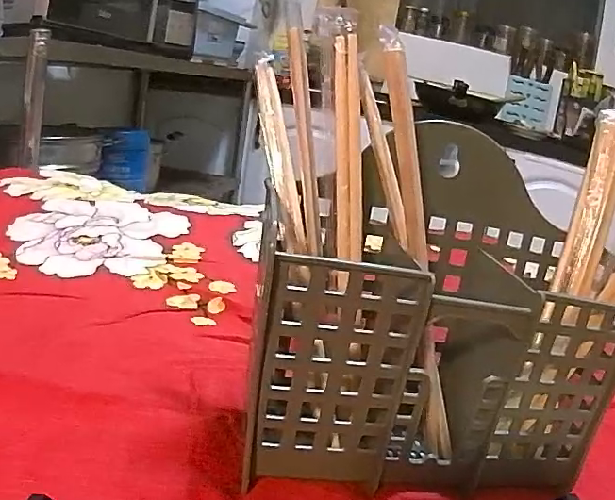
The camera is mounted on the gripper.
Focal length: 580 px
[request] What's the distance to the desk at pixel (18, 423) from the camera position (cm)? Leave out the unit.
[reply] 24.0
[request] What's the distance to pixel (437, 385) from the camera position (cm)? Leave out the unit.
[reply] 25.1
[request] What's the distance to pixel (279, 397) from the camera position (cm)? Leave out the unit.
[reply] 23.1
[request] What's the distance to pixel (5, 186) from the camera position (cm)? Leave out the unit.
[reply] 55.6
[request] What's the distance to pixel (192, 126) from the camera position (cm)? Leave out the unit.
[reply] 190.1
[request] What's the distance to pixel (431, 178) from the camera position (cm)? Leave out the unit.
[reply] 28.4
